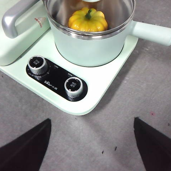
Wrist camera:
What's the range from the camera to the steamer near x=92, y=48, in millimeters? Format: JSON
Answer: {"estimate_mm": 275}
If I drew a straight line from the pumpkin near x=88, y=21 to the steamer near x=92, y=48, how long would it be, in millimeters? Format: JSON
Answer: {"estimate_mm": 74}
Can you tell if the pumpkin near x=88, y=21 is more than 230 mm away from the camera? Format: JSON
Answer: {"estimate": true}
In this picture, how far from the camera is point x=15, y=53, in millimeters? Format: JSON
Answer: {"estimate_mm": 322}
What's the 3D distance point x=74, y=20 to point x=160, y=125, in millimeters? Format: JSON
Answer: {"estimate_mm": 276}
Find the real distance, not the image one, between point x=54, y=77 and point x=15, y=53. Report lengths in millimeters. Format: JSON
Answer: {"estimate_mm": 91}
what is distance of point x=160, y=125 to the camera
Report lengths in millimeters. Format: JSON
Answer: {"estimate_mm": 329}
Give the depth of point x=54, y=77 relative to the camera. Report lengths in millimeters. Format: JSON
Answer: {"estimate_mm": 315}
